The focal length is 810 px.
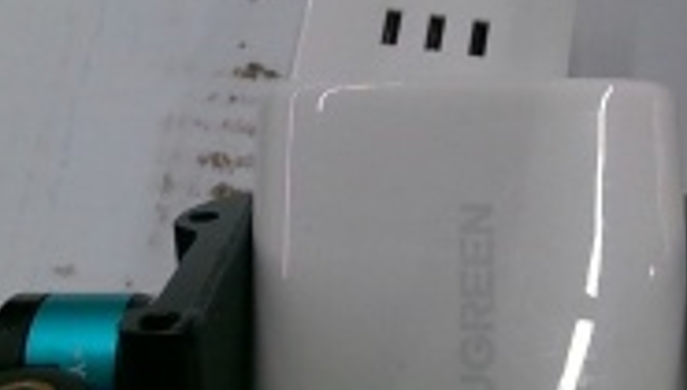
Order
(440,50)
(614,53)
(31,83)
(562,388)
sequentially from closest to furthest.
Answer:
(562,388) → (440,50) → (614,53) → (31,83)

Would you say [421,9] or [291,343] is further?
[421,9]

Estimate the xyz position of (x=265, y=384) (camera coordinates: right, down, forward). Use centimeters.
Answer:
(-0.9, 2.2, 9.3)

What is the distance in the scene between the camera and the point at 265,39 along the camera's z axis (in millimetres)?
296

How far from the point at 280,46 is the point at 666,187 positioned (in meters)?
0.22

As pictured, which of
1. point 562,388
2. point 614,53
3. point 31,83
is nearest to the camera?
point 562,388

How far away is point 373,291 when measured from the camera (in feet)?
0.31

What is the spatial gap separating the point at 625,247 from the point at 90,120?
0.24 m

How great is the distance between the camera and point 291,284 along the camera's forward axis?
0.10 metres

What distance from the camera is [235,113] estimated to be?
0.946 feet

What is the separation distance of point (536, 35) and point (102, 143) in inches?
6.04

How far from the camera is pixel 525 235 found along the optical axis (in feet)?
0.31

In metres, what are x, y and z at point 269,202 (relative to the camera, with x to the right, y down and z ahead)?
(-0.009, 0.001, 0.099)

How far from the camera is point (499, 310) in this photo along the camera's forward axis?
0.300ft

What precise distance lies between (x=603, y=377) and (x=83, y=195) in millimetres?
231

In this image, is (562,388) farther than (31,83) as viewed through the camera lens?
No

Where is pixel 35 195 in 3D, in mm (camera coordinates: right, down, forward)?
(-107, 0, 287)

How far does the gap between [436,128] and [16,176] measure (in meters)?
0.23

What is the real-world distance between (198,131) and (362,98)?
0.641ft

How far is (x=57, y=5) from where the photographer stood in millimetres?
310

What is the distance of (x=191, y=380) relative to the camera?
0.07m

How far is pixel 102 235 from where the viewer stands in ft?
0.92

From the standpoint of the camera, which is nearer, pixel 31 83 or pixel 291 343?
pixel 291 343
